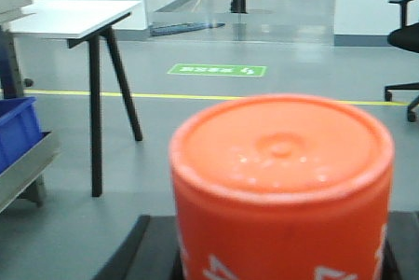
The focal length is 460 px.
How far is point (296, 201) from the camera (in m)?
0.07
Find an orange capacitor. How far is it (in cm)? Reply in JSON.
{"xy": [280, 189], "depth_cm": 7.4}
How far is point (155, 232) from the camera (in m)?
0.10
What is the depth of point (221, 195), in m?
0.07
